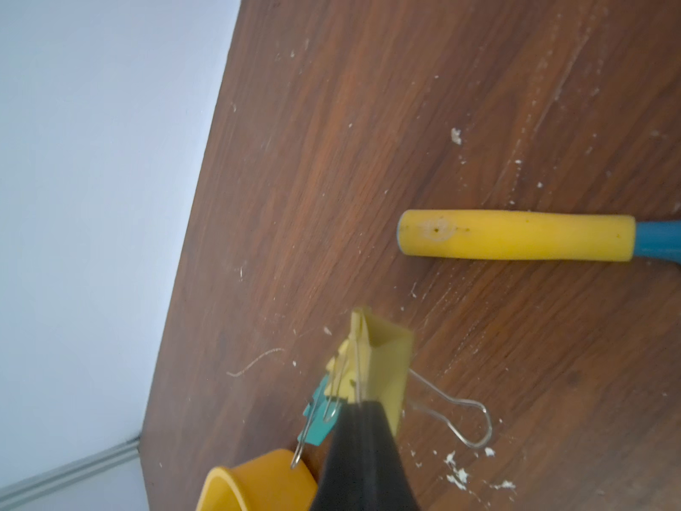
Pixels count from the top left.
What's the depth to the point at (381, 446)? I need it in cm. Roughly 7.3 centimetres.
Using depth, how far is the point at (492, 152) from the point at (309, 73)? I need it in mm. Roughly 193 millimetres.
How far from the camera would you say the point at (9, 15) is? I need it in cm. Roughly 28.3 centimetres.
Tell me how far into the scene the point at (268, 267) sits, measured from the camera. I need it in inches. Roughly 12.1 inches.
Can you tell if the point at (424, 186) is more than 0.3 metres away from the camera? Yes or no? No.
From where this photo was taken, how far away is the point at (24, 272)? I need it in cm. Roughly 41.6 centimetres.
